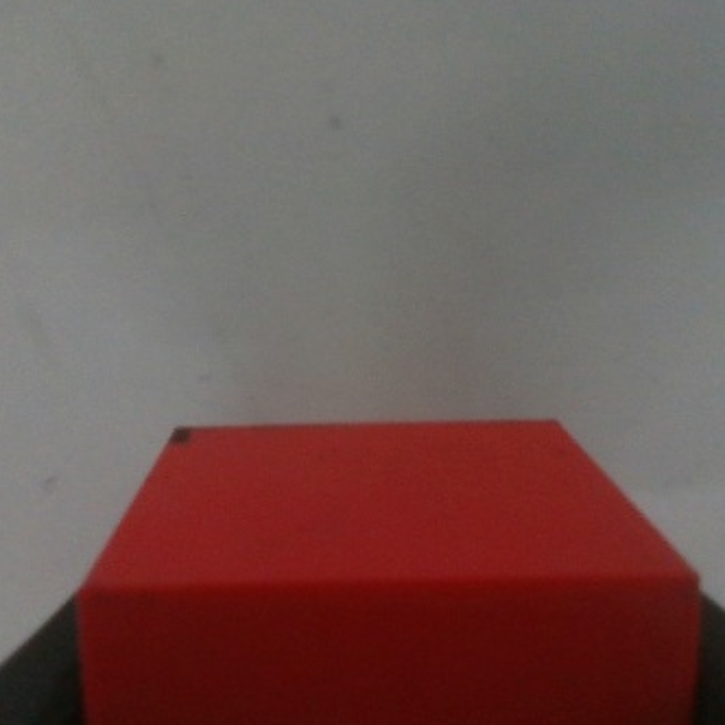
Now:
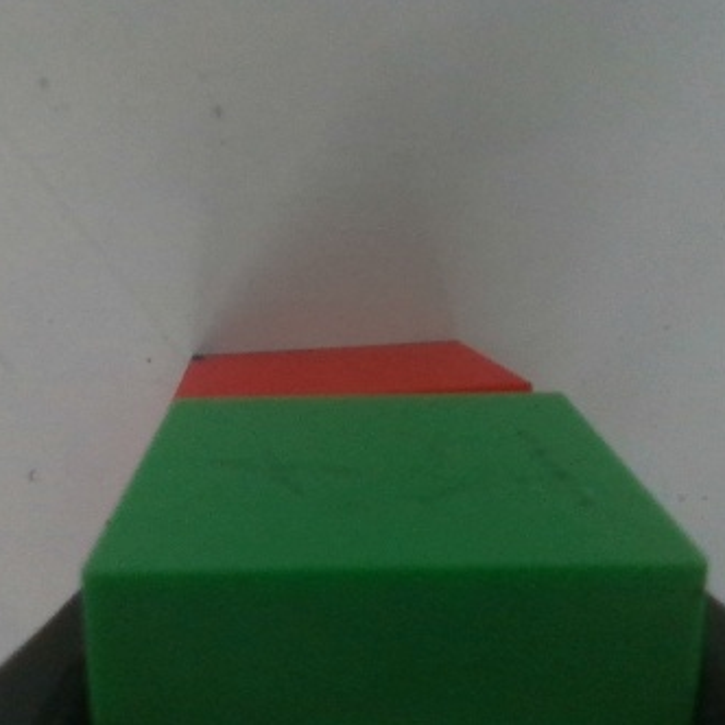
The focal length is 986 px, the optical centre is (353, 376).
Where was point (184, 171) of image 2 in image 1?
[277, 187]
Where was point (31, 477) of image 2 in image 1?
[48, 483]
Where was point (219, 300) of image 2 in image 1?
[287, 329]
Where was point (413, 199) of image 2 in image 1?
[510, 260]
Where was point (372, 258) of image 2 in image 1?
[456, 314]
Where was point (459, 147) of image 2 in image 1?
[567, 215]
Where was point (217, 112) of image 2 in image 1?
[323, 133]
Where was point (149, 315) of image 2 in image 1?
[210, 332]
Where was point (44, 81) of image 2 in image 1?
[149, 68]
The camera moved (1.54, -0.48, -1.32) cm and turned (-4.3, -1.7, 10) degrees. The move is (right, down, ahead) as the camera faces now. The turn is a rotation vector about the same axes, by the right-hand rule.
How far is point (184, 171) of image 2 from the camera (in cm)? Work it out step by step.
In image 1: (277, 187)
Lens distortion: small
Corrected for the turn = (277, 187) rotated by (4.3, 1.7, -10) degrees = (267, 124)
Shift in x = 267 − 184 = 83 px
Pixels from centre = 267 − 353 = -86 px
Depth = (focal length × move right − pixels from centre × move ahead) / shift = (986 × 1.54 − (-86) × (-1.32)) / 83 = (1518.44 − 113.52) / 83 = 1404.92 / 83 = 16.9 cm
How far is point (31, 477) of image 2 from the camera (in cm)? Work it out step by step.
In image 1: (48, 483)
Lens distortion: small
Corrected for the turn = (48, 483) rotated by (4.3, 1.7, -10) degrees = (98, 456)
Shift in x = 98 − 31 = 67 px
Pixels from centre = 98 − 353 = -255 px
Depth = (focal length × move right − pixels from centre × move ahead) / shift = (986 × 1.54 − (-255) × (-1.32)) / 67 = (1518.44 − 336.6) / 67 = 1181.84 / 67 = 17.6 cm
